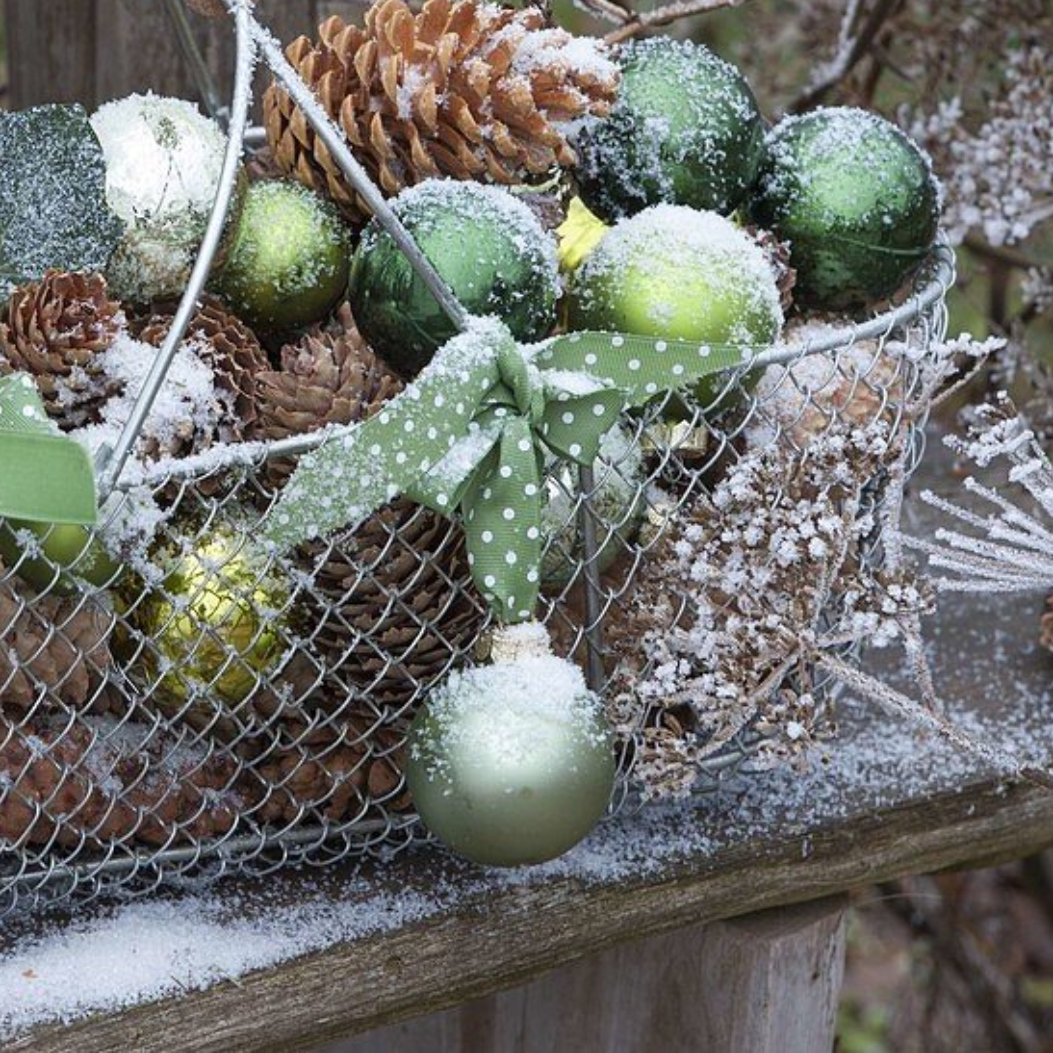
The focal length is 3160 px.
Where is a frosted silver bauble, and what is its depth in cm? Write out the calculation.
Pixel: (158, 189)
Edges: (156, 299), (160, 97)
Apparent size = sqrt((160 - 156)**2 + (299 - 97)**2) = 202 px
Physical size ~ 6.2 cm
Depth = focal length * physical size / apparent size = 3160 * 6.2 / 202 = 97.0 cm
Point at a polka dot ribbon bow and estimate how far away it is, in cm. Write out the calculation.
Pixel: (487, 441)
Edges: (268, 539), (734, 349)
Apparent size = sqrt((734 - 268)**2 + (539 - 349)**2) = 503 px
Physical size ~ 14.0 cm
Depth = focal length * physical size / apparent size = 3160 * 14.0 / 503 = 88.0 cm
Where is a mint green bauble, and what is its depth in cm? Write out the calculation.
Pixel: (509, 757)
Edges: (491, 865), (536, 624)
Apparent size = sqrt((536 - 491)**2 + (865 - 624)**2) = 245 px
Physical size ~ 6.9 cm
Depth = focal length * physical size / apparent size = 3160 * 6.9 / 245 = 89.0 cm
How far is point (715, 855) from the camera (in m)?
0.970
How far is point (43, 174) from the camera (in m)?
0.937
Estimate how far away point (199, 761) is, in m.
0.931
